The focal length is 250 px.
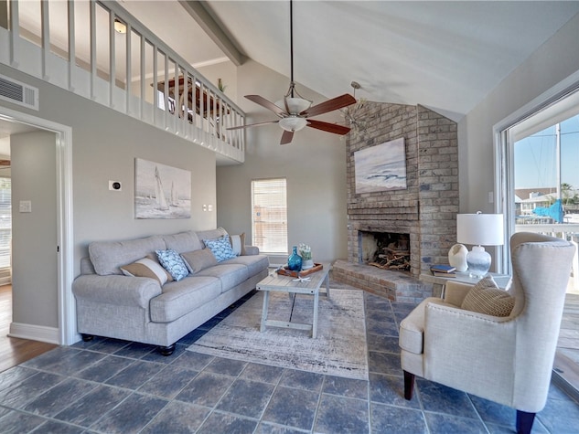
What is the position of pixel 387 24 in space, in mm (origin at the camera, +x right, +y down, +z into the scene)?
(979, -1931, 2510)

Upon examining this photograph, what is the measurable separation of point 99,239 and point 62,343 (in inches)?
39.5

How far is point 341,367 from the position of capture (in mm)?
1956

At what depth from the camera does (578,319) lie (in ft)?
6.31

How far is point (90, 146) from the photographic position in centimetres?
261

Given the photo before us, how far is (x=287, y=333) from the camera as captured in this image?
99.9 inches

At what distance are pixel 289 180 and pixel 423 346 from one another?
173 inches

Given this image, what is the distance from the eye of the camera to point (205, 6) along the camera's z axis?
427 centimetres

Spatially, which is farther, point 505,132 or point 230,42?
point 230,42

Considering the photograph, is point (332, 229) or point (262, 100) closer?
point (262, 100)

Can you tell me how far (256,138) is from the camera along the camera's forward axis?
5.74 meters

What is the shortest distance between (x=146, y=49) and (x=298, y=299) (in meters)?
5.50

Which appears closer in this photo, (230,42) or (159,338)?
(159,338)

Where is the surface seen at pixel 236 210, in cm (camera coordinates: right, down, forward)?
(-126, -15, 593)

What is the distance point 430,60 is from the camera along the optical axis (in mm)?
2663

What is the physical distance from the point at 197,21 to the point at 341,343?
5.34 meters

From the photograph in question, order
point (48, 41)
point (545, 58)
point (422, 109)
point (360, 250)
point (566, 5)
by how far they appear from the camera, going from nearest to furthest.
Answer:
point (566, 5) → point (545, 58) → point (48, 41) → point (422, 109) → point (360, 250)

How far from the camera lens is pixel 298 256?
295 centimetres

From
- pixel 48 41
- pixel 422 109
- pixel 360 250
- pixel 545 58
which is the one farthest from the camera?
pixel 360 250

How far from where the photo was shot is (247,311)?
3126mm

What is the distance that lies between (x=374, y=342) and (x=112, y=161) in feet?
11.1

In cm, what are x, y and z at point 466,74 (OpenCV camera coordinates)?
(183, -147, 258)

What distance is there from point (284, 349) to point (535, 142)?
2898 millimetres
